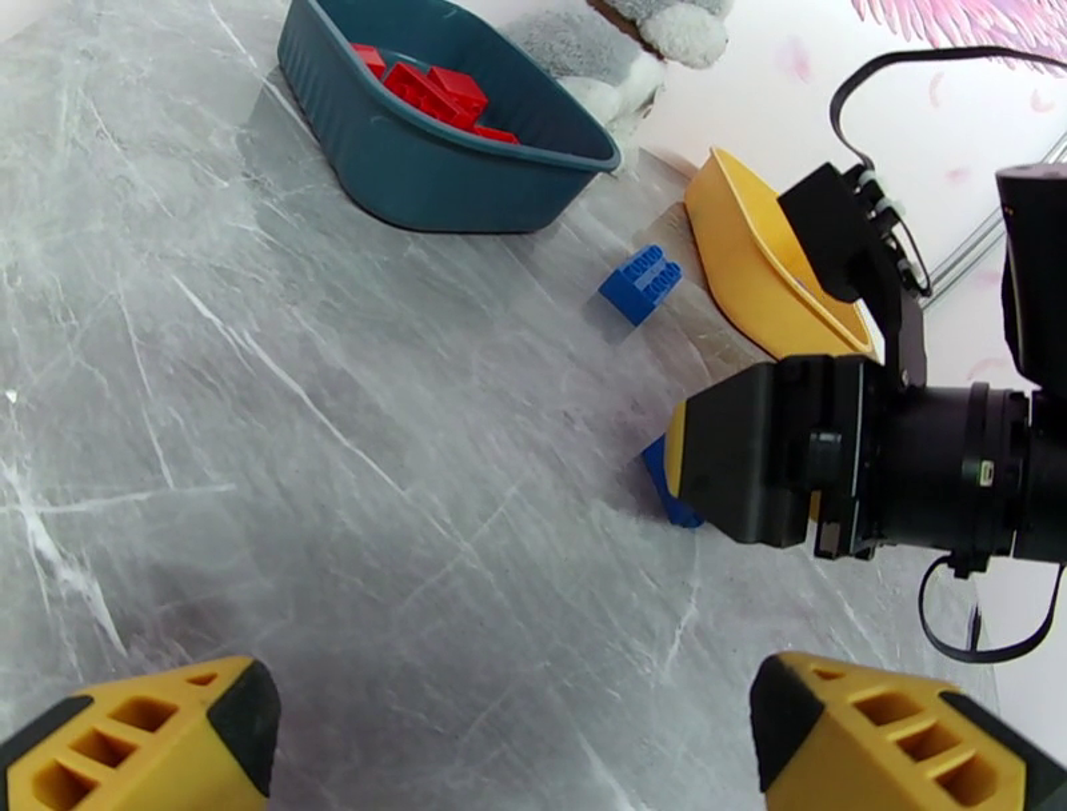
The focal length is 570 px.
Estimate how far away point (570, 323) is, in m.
0.286
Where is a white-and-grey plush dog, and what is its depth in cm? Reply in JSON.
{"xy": [606, 48], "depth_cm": 32.2}
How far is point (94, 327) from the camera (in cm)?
14.8
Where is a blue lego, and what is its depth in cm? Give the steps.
Pixel: (639, 286)
Edges: (624, 264), (661, 301)
Apparent span = sqrt((661 - 624)^2 + (301 - 264)^2) = 52 px
Actual span ≈ 3.0 cm
Depth = focal length * actual span / apparent span = 570 * 3.0 / 52 = 32.9 cm
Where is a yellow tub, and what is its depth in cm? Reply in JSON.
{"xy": [760, 276], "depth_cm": 36.3}
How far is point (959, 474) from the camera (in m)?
0.130
